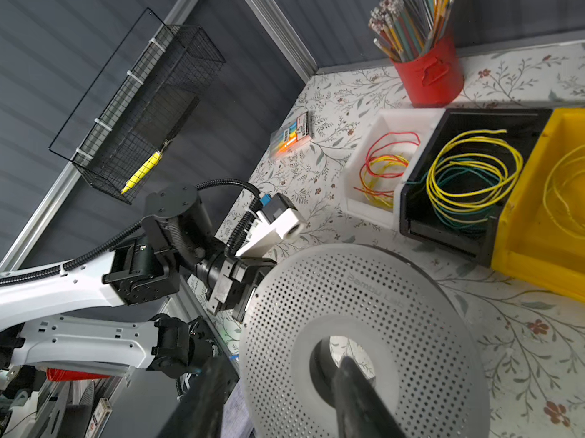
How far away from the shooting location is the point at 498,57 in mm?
493

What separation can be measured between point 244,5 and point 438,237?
73.6 cm

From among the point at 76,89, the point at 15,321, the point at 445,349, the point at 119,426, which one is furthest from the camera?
the point at 119,426

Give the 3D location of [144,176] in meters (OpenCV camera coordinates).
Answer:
(-0.319, -0.086, 0.590)

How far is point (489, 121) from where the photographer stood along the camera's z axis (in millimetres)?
381

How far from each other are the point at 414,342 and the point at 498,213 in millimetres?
207

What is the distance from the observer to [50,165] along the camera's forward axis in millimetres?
591

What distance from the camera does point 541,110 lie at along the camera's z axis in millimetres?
340

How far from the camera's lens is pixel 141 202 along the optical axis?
0.724m

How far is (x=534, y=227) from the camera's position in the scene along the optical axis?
35.8 cm

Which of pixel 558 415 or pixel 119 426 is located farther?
pixel 119 426

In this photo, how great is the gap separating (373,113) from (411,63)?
6.74 inches

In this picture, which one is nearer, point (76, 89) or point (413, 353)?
point (413, 353)

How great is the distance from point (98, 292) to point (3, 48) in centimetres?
51.7

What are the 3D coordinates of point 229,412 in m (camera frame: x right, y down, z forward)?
(-0.109, 0.310, 0.482)

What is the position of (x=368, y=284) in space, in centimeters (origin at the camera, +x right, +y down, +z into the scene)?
(5.7, 4.7, 21.8)

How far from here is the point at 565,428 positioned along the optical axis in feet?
0.925

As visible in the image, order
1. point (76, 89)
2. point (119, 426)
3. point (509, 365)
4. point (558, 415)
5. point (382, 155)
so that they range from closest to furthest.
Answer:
point (558, 415)
point (509, 365)
point (382, 155)
point (76, 89)
point (119, 426)

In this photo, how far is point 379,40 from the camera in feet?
1.556

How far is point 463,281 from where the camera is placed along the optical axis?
1.263 ft

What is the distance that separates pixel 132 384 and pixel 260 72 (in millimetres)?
902

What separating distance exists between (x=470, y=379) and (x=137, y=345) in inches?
19.52

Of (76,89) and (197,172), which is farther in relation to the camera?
(197,172)
